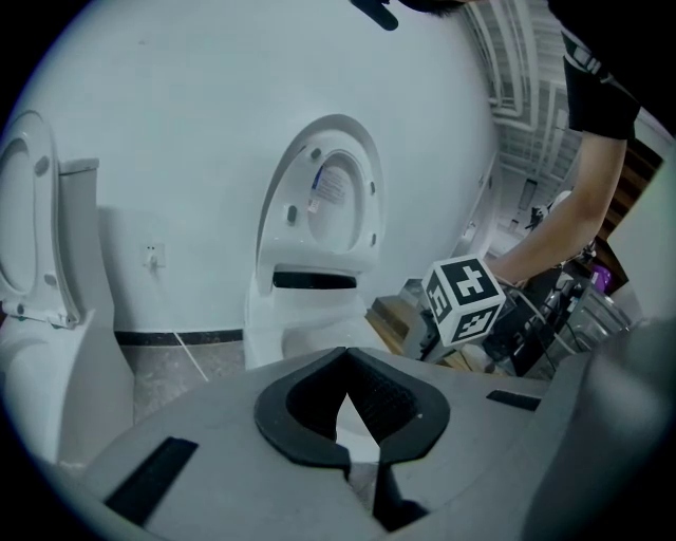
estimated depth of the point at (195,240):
39.5cm
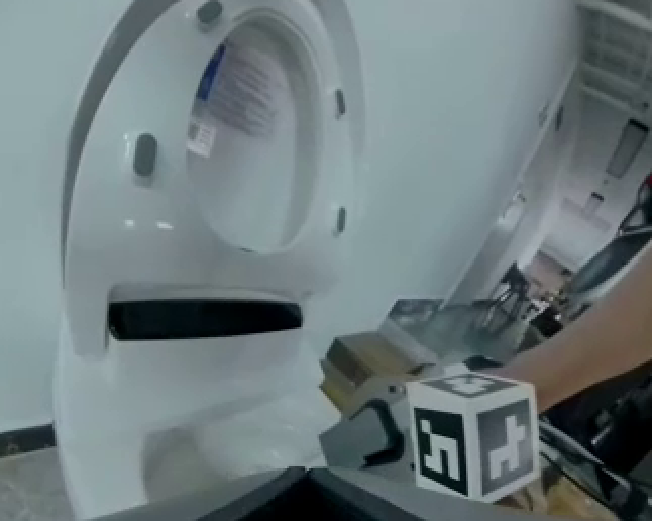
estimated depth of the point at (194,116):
35.1cm
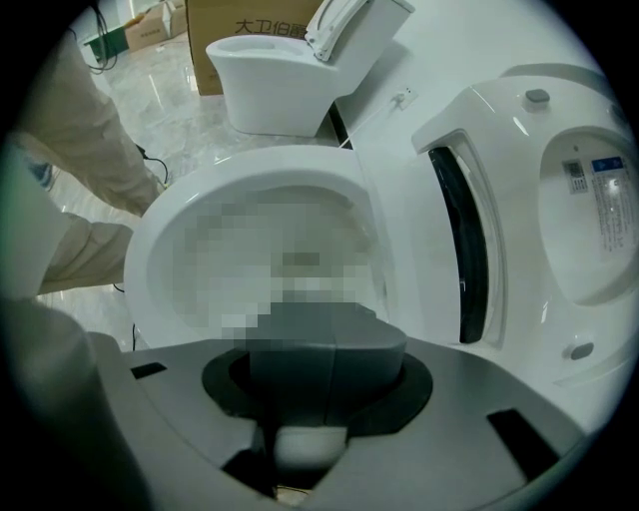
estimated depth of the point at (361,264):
33.9cm
